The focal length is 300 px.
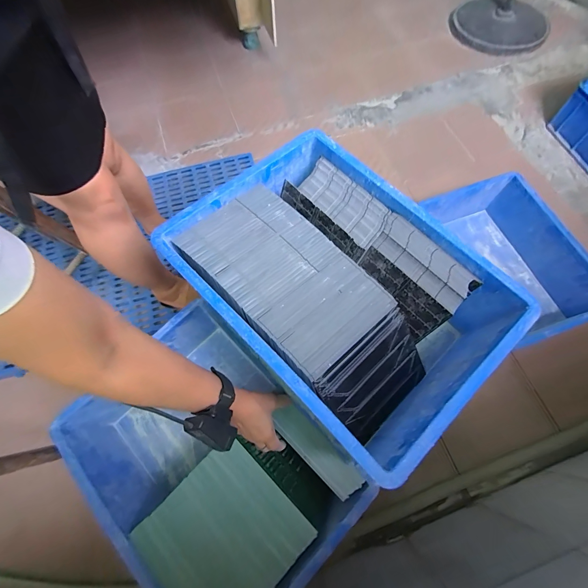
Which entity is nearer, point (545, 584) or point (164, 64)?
point (545, 584)

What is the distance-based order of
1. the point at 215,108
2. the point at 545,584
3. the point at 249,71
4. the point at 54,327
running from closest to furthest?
the point at 54,327, the point at 545,584, the point at 215,108, the point at 249,71

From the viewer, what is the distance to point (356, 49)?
5.605 feet

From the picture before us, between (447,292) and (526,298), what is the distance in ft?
0.334

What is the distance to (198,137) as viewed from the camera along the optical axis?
124.9 cm

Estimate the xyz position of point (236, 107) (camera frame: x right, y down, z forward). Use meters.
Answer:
(-0.258, -0.833, 1.339)

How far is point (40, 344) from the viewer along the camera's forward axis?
24.1cm

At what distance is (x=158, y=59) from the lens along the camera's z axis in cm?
134.7

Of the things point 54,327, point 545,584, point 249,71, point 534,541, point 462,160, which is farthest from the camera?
point 249,71

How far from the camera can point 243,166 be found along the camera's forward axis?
1.129m

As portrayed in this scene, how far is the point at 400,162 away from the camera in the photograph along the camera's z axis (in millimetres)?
1231

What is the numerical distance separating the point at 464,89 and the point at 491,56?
1.111ft

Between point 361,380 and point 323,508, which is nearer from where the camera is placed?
point 361,380

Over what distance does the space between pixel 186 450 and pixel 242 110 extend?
133.7 cm

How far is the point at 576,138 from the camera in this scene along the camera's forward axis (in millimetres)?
1114

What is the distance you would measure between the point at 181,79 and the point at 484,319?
62.43 inches

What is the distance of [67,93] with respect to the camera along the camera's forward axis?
1.450ft

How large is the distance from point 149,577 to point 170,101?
1588 mm

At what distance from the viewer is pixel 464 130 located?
1248 mm

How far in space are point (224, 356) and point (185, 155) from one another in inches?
34.79

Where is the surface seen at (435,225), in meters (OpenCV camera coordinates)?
(0.221, -0.107, 0.469)

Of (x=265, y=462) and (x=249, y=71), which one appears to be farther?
(x=249, y=71)

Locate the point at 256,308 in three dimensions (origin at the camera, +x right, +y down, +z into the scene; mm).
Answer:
(-55, 22, 437)
